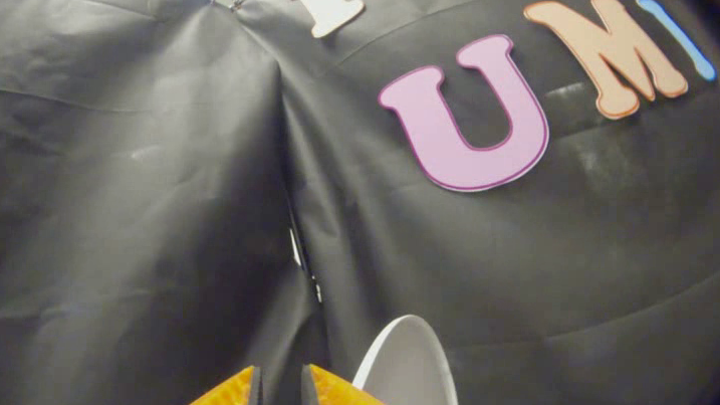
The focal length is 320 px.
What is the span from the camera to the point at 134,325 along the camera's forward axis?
330 millimetres

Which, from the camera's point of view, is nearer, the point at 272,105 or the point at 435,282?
the point at 435,282

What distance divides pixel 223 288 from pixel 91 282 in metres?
0.211

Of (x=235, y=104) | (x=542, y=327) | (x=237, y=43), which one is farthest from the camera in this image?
(x=237, y=43)

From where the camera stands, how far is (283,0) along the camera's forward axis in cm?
86.8

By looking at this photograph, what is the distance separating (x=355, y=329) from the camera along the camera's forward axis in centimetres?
56.9

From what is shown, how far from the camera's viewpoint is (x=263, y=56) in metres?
0.786

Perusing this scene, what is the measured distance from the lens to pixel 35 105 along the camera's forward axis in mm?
328

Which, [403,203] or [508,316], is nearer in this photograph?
[508,316]

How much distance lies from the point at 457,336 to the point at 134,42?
104.2 cm

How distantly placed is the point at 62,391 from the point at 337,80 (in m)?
0.879

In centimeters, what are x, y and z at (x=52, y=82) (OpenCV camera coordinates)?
(-56.5, -29.2, 36.4)

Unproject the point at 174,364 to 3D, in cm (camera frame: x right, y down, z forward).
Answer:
(-25.0, 26.5, 34.6)

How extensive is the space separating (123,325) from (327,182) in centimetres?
49.0

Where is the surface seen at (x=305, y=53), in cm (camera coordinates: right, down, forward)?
(-12.5, -46.7, 78.8)

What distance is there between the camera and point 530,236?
19.88 inches

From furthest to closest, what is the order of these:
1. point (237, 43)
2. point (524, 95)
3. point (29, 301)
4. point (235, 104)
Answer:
point (237, 43)
point (235, 104)
point (524, 95)
point (29, 301)

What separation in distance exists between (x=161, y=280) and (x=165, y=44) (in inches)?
27.77

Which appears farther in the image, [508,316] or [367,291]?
[367,291]

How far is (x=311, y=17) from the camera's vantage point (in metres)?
0.798

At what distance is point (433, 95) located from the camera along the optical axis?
0.619m

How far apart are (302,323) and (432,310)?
0.242m

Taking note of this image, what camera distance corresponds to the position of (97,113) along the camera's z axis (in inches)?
17.46
